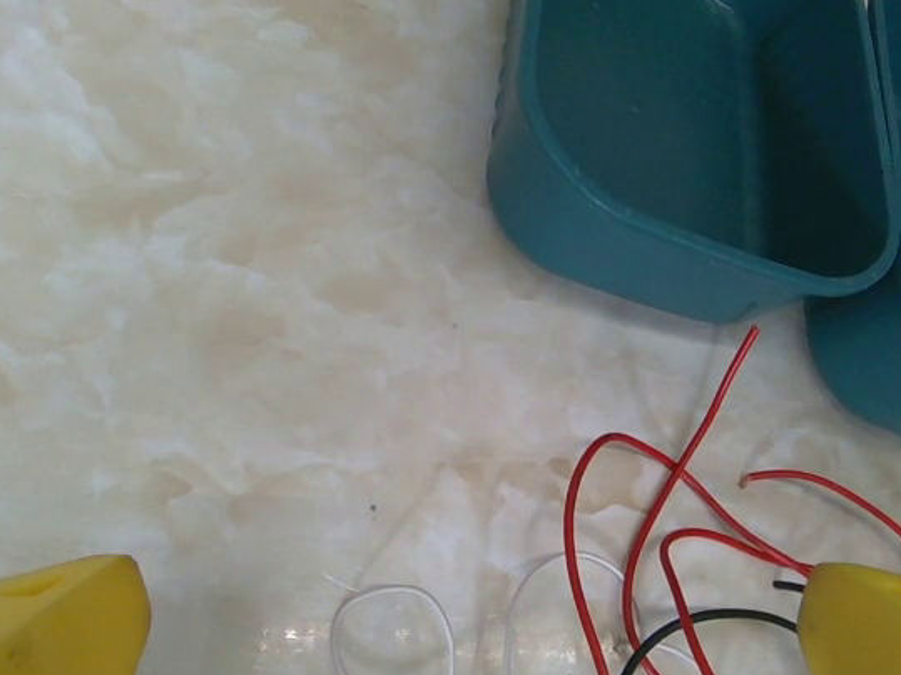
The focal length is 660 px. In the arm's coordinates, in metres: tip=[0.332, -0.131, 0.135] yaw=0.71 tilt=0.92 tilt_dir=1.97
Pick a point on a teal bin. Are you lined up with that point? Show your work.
Teal bin: at (689, 162)
Where the gripper would land if it went straight down: (321, 614)
Offset right in the image ~ 0.157 m
Offset up in the image ~ 0.207 m
Image right, in the arm's axes = (cos(yaw), sin(yaw)) = (cos(0.71), sin(0.71)) = (0.758, 0.652)
Image up, in the arm's axes = (-sin(yaw), cos(yaw)) = (-0.652, 0.758)
Move = offset right * image right + offset up * image up = 0.157 * (0.758, 0.652) + 0.207 * (-0.652, 0.758) = (-0.016, 0.259) m
New position = tip + move = (0.332, -0.131) + (-0.016, 0.259) = (0.316, 0.128) m
Distance to move = sqrt((-0.016)**2 + 0.259**2) = 0.259 m
Lined up (within 0.02 m)? 0.259 >= 0.02, so no
